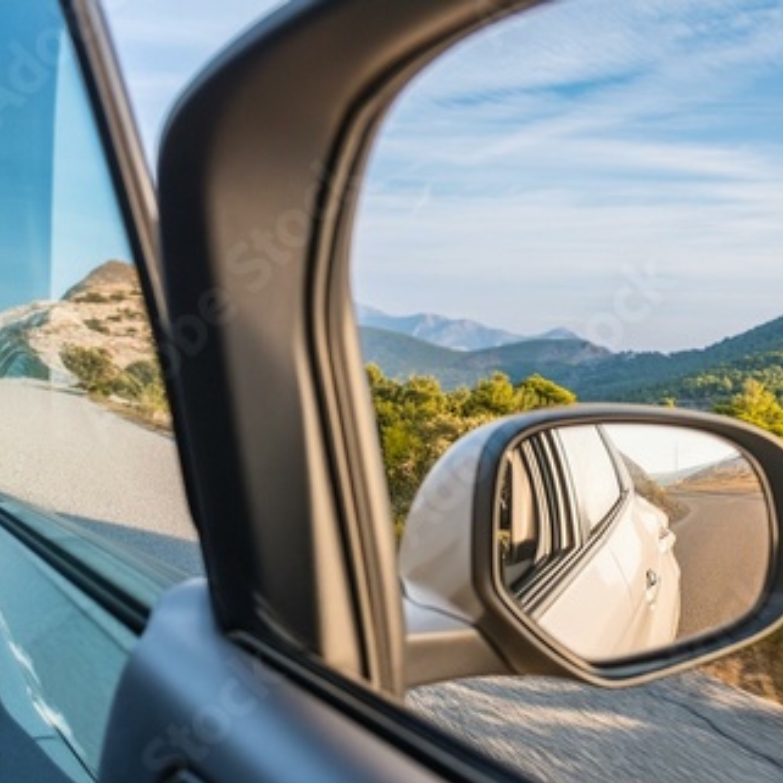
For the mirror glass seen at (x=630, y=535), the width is 6.5 inches.
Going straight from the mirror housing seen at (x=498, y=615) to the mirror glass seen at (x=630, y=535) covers 5.9 inches.
